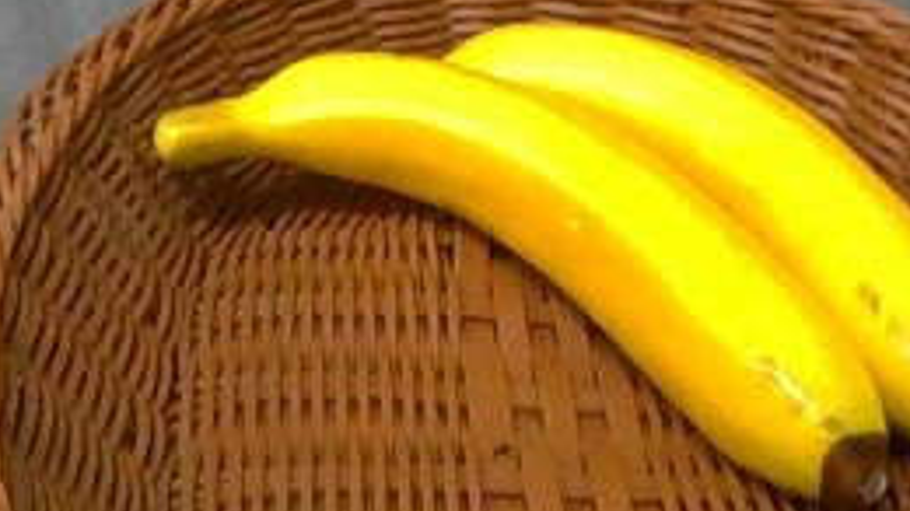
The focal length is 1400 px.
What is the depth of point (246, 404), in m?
0.325
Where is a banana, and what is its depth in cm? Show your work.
Pixel: (614, 225)
Endpoints: (264, 82), (880, 407)
Span in the image = √((880 − 264)² + (407 − 82)²) = 696 px
Actual span ≈ 16.9 cm
Depth = focal length × actual span ÷ span in the image = 1400 × 16.9 ÷ 696 = 34.0 cm
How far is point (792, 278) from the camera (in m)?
0.316
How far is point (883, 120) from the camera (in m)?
0.371
